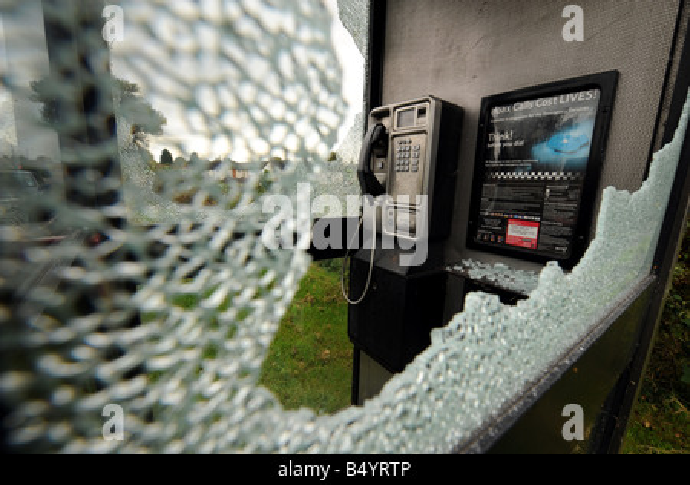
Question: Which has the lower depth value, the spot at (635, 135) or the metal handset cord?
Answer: the spot at (635, 135)

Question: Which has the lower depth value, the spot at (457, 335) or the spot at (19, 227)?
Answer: the spot at (19, 227)

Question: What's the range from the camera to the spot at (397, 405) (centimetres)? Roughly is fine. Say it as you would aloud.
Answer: thirty-four centimetres

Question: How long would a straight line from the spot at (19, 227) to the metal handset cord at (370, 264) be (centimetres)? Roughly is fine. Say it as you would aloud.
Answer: eighty-two centimetres

